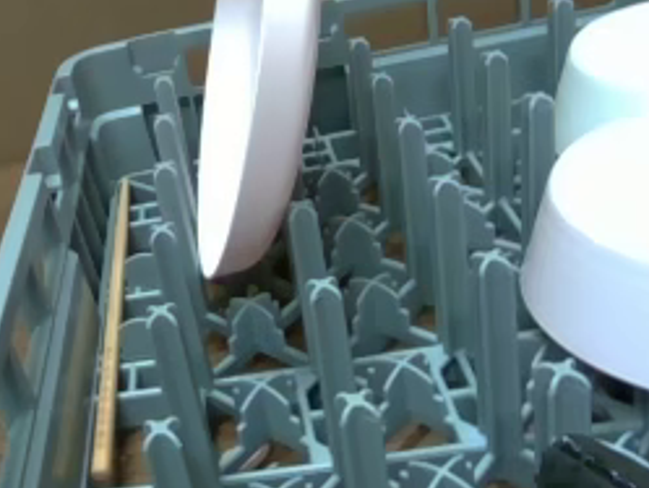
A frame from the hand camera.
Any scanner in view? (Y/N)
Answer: N.
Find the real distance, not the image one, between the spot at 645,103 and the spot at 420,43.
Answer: ~17.0 cm.
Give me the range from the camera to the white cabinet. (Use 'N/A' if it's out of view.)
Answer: N/A
